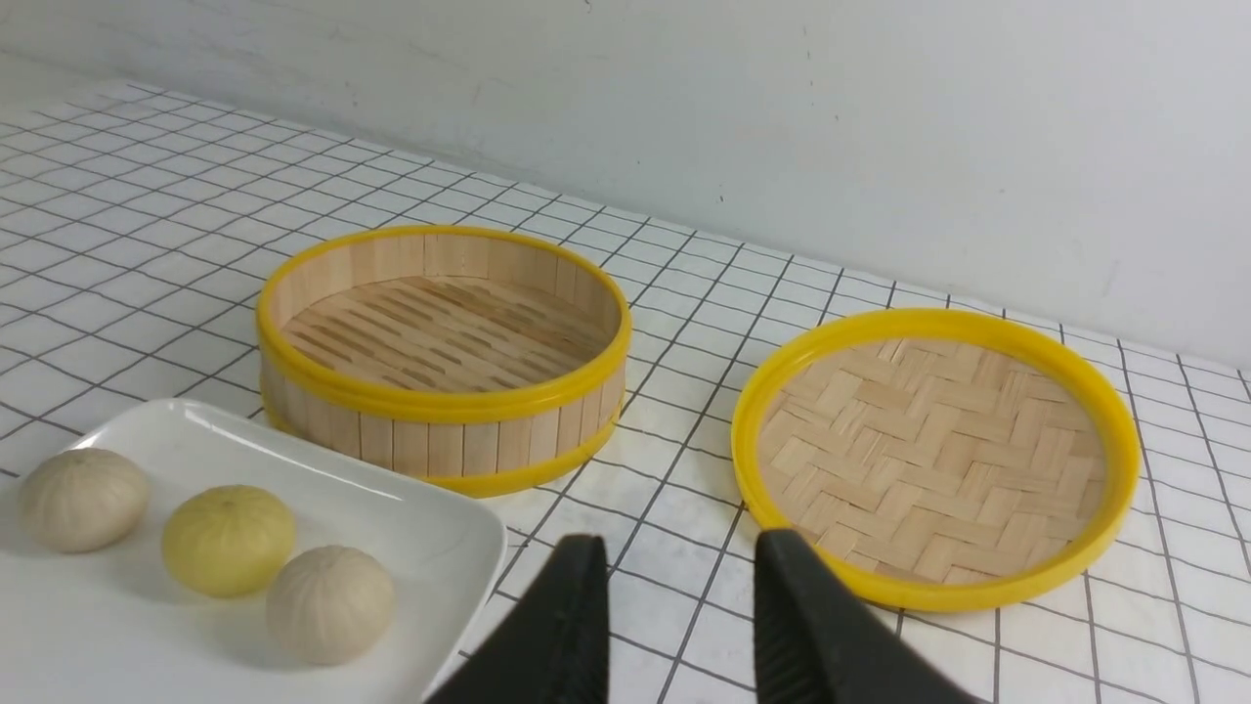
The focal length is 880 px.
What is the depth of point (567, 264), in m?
0.627
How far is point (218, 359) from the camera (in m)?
0.580
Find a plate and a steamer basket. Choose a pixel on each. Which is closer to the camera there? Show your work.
Plate: pixel (114, 637), depth ≈ 38.4 cm
Steamer basket: pixel (445, 330), depth ≈ 59.6 cm
Comparison: 38.4 < 59.6
Closer: plate
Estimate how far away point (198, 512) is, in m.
0.399
